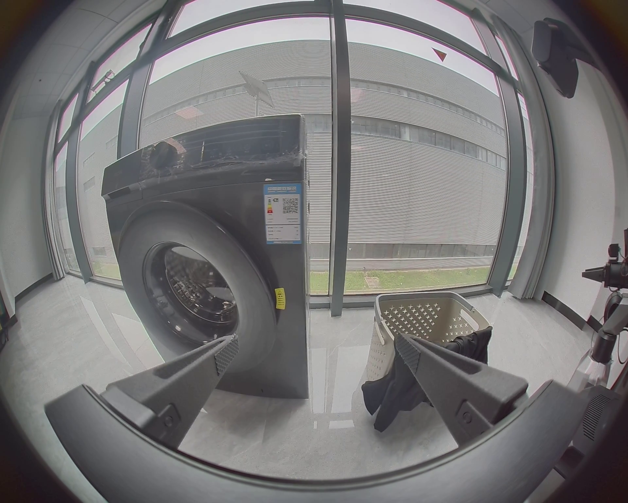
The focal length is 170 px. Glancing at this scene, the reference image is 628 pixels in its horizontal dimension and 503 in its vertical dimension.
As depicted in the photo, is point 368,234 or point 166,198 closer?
point 166,198

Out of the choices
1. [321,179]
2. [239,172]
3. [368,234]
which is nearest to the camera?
[239,172]

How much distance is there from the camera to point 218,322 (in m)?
0.470

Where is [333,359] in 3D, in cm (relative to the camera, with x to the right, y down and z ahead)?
(9.4, 49.4, 69.7)

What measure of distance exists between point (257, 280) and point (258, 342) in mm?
163

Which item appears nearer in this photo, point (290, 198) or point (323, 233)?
point (290, 198)

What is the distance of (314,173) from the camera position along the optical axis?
0.860 m

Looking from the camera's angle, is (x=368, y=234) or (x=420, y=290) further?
(x=420, y=290)

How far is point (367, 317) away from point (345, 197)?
712mm

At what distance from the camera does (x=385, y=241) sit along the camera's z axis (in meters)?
1.001

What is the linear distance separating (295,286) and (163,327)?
1.522 feet

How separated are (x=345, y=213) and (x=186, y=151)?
2.226ft

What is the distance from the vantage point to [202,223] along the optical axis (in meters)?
0.265

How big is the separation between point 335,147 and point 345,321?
3.073ft

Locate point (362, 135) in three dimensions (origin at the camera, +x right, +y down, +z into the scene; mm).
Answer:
(273, -638, 802)

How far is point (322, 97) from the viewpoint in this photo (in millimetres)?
735

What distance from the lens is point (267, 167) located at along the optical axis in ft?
0.872

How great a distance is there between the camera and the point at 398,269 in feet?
3.495

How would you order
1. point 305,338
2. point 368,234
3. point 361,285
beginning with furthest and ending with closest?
point 361,285
point 368,234
point 305,338

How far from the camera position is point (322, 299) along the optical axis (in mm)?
1078

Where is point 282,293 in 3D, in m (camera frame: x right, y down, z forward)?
(-0.064, 0.088, 0.348)

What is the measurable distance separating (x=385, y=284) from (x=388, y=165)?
0.757 metres

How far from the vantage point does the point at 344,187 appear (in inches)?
29.97
